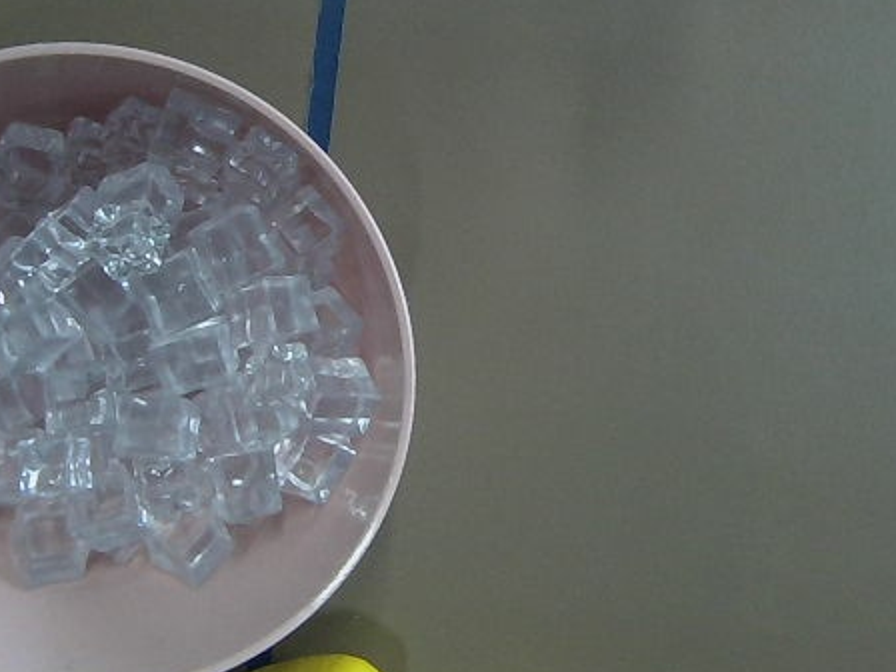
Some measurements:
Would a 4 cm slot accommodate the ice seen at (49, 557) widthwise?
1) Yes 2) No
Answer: 1
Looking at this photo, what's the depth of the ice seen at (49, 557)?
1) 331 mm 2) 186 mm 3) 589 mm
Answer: 1
